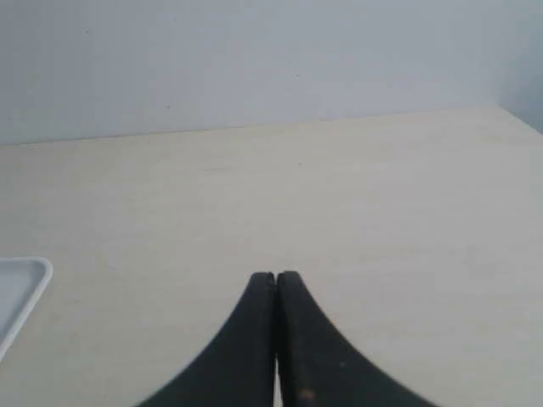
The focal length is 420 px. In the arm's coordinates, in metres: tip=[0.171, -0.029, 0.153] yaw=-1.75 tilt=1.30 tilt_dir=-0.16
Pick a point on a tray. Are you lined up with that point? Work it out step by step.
Tray: pixel (38, 276)
Going straight down, the gripper lands: below the image
Gap right in the image ≈ -0.228 m
Gap up in the image ≈ 0.200 m
Image right, in the arm's axes = (cos(yaw), sin(yaw)) = (cos(-1.75), sin(-1.75)) = (-0.178, -0.984)
Image up, in the arm's axes = (-sin(yaw), cos(yaw)) = (0.984, -0.178)
Move = gap right × image right + gap up × image up = -0.228 × (-0.178, -0.984) + 0.200 × (0.984, -0.178) = (0.237, 0.189) m
New position = tip + move = (0.171, -0.029) + (0.237, 0.189) = (0.408, 0.160) m
Length of the move = √(0.237² + 0.189²) = 0.303 m
Lined up (within 0.02 m)? 0.303 ≥ 0.02, so no
